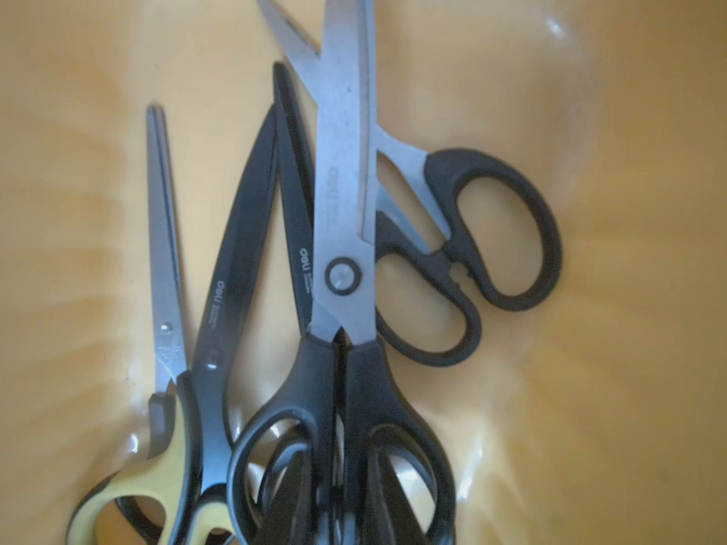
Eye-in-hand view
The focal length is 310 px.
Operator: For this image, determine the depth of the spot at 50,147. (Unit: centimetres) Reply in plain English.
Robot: Measured from the camera, the spot at 50,147 is 9.2 cm away.
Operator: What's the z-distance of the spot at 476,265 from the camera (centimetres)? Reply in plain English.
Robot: The depth of the spot at 476,265 is 10.1 cm.
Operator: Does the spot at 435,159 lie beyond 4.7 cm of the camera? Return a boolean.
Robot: True
